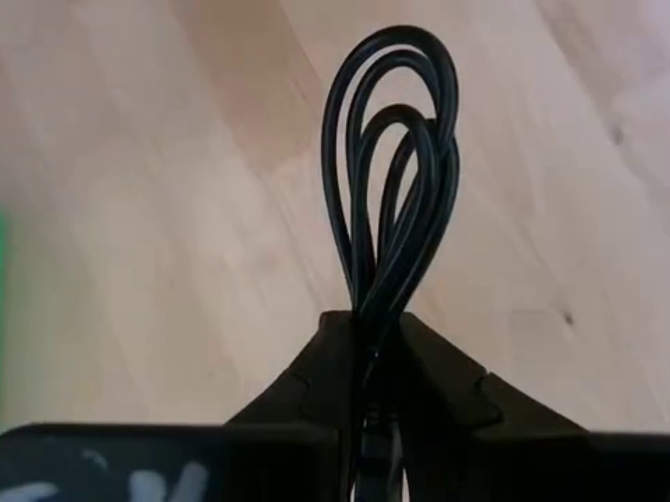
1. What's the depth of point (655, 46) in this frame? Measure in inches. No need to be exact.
approx. 7 inches
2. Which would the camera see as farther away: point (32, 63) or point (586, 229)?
point (32, 63)
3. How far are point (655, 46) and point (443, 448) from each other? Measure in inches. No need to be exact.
approx. 8 inches
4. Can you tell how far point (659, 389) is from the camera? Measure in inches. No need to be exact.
approx. 7 inches
